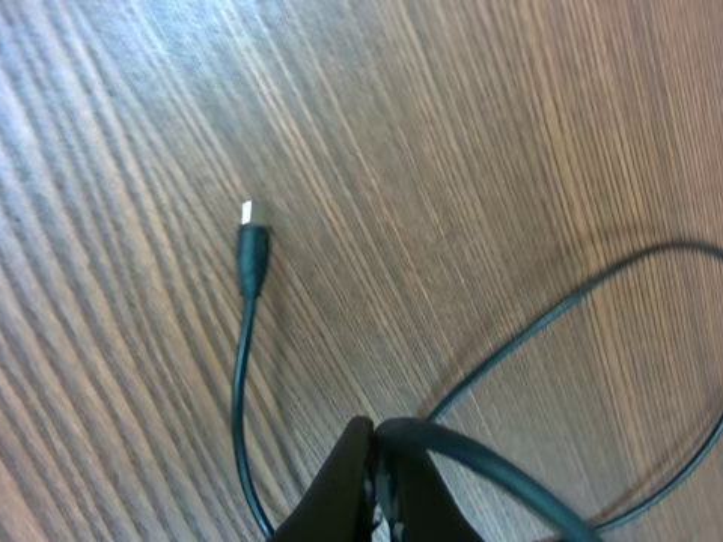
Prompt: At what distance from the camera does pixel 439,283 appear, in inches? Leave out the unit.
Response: 6.8

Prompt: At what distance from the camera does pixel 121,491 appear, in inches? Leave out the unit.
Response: 6.3

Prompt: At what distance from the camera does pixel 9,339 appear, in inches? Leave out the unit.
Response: 5.7

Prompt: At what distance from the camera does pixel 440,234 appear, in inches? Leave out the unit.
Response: 6.7

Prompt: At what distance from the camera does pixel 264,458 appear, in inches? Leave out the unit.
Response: 6.7

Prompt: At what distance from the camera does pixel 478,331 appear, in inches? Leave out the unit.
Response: 7.1

